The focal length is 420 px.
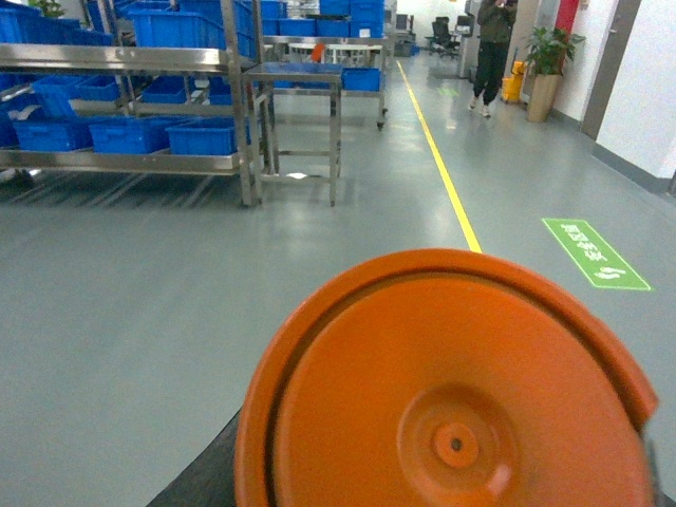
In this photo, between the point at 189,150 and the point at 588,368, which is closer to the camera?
the point at 588,368

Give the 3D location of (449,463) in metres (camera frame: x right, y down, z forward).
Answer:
(0.018, 0.035, 0.073)

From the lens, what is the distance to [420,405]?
7.9 cm

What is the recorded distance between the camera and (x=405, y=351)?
8.1 cm

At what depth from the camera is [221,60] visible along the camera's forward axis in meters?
2.107

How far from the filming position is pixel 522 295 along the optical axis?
0.253 ft

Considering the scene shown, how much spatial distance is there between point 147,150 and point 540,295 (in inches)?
106.11

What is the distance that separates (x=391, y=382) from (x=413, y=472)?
0.016 meters

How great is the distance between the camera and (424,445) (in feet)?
0.249

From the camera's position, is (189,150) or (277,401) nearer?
(277,401)

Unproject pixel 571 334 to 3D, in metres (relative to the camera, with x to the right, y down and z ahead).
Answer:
(0.040, 0.013, 0.075)

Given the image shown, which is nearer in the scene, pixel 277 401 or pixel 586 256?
pixel 277 401

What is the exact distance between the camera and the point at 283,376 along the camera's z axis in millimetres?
79

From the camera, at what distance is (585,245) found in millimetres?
2329

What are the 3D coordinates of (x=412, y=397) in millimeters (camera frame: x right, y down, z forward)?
(12, 25, 79)

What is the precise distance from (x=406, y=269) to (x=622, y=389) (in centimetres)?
4.2

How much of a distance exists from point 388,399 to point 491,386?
19mm

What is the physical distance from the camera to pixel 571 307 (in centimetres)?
7.5

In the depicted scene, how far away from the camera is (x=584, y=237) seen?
2.407 metres

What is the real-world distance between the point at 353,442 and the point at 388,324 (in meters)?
0.022
